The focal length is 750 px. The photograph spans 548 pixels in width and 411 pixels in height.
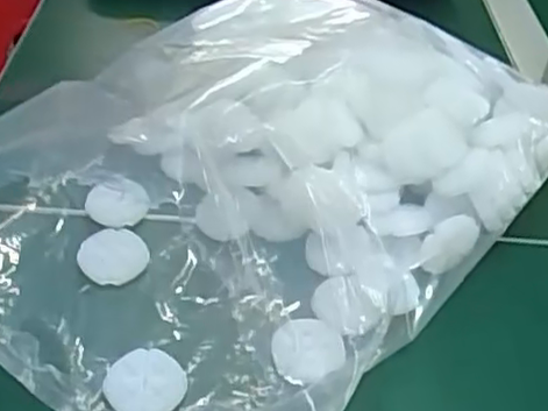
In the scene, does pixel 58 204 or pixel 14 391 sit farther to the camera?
pixel 58 204

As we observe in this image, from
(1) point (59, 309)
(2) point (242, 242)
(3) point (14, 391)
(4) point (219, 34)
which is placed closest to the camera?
(3) point (14, 391)

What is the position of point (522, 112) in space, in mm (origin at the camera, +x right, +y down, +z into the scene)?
(149, -56, 455)

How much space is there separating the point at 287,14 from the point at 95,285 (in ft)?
0.653

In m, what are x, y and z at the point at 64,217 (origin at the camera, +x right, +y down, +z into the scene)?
(-0.121, 0.007, 0.433)

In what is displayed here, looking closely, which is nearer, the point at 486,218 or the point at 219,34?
the point at 486,218

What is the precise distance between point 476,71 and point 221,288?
0.663ft

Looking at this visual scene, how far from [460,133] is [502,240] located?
0.065 metres

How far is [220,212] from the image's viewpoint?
0.442m

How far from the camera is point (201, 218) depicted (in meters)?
0.437

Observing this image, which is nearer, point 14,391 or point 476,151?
point 14,391

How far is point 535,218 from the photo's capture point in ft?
1.439

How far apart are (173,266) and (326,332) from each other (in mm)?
98

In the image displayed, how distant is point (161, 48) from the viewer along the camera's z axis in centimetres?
46.5

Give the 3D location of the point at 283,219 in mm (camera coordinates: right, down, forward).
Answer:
(5, 8, 432)

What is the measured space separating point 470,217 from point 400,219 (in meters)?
0.038

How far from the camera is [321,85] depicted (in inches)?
17.02

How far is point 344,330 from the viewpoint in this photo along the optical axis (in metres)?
0.372

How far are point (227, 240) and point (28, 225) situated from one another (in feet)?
0.373

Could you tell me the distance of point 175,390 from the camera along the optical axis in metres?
0.344

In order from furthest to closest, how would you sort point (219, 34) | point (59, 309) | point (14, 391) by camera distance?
point (219, 34)
point (59, 309)
point (14, 391)

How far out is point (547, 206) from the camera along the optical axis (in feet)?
1.457

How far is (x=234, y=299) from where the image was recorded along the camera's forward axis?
15.54 inches
